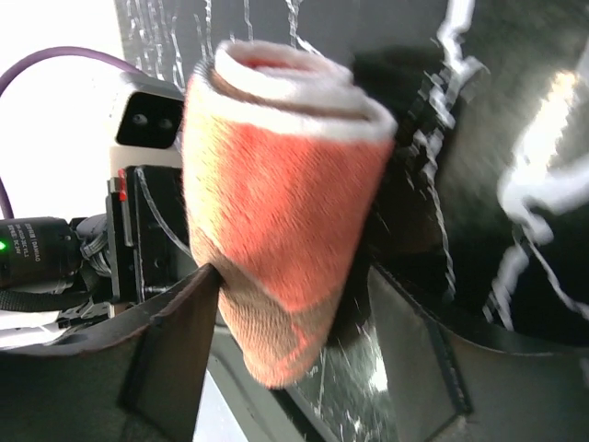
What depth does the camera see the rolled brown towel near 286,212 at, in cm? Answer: Roughly 11.8 cm.
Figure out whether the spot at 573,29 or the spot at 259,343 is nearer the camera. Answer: The spot at 573,29.
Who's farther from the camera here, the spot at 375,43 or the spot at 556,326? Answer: The spot at 375,43.
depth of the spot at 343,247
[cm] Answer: Roughly 13.5 cm.
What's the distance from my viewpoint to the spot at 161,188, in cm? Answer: Roughly 22.3 cm.
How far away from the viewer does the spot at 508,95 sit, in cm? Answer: Roughly 9.2 cm.
